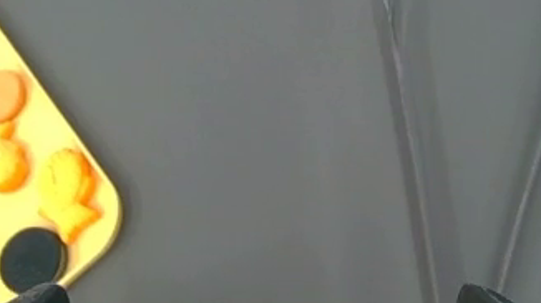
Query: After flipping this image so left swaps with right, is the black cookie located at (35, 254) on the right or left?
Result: right
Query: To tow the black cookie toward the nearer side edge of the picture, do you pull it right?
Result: no
